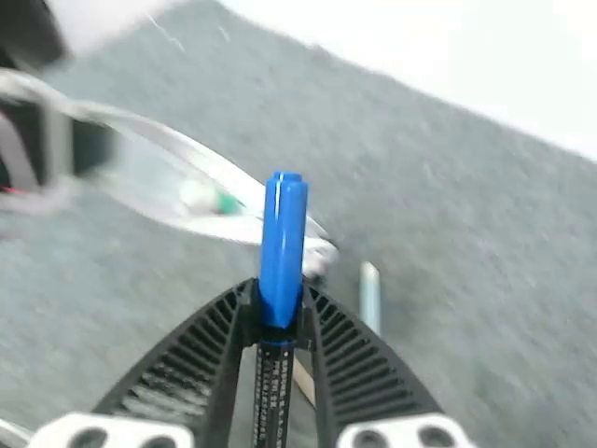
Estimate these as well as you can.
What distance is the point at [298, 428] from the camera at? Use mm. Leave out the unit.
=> 300
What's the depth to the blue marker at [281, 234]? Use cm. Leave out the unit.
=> 12.2
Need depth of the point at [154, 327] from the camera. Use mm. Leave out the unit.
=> 381
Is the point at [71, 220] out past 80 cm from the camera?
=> No.
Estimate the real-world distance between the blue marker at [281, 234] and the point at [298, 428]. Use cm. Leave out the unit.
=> 22.8
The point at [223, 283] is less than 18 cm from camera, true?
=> No.
